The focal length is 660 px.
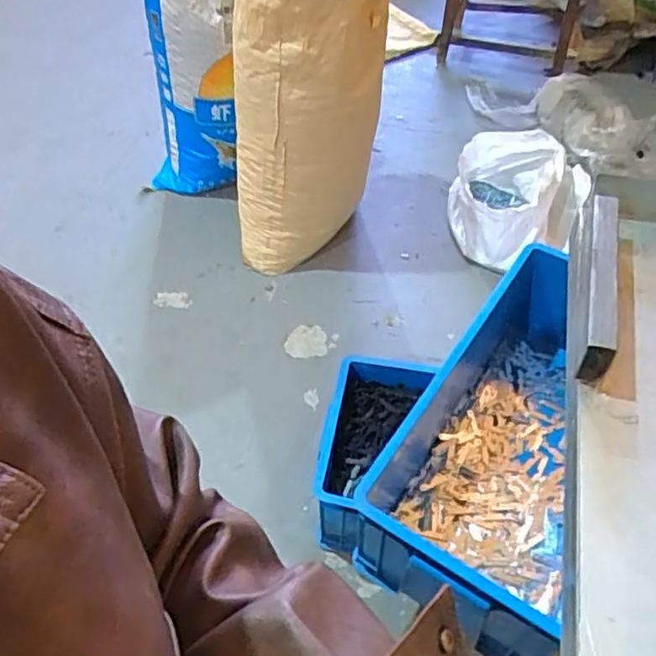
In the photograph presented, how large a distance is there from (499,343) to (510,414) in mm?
135

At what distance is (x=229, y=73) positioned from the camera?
1563 mm

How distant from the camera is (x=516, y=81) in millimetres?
2525

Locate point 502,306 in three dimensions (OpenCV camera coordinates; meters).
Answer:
(0.318, -0.041, 1.203)

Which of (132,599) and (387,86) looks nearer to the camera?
(132,599)

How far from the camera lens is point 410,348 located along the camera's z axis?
4.985 ft

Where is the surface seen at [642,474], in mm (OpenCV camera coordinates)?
(202, 94, 432)

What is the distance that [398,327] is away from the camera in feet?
5.170

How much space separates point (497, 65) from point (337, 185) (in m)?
1.403

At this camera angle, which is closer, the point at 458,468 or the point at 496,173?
the point at 458,468

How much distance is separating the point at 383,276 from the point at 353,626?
138.7 cm

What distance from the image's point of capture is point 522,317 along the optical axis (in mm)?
1251

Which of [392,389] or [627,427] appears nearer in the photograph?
[627,427]

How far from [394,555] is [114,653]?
0.669 meters

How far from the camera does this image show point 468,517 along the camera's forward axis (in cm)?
103.9

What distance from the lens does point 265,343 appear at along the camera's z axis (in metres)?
1.587

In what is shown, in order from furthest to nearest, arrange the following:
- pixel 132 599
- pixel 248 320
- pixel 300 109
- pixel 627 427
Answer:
pixel 248 320
pixel 300 109
pixel 627 427
pixel 132 599

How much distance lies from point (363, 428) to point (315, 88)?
0.690 metres

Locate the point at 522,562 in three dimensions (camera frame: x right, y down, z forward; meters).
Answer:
(0.286, 0.345, 0.990)

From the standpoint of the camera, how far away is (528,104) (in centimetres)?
230.5

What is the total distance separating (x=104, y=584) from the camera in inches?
8.73

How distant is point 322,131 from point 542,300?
1.912 feet

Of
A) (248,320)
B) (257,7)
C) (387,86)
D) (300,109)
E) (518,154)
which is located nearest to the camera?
(257,7)
